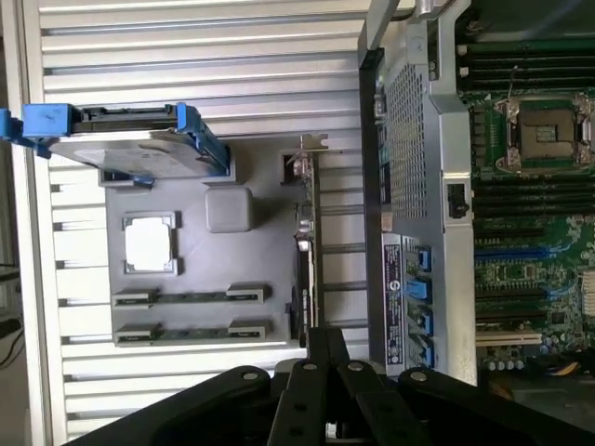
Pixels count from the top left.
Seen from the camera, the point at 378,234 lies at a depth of 36 cm.
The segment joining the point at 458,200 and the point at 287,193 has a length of 19 cm.
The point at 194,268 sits 37 cm from the camera.
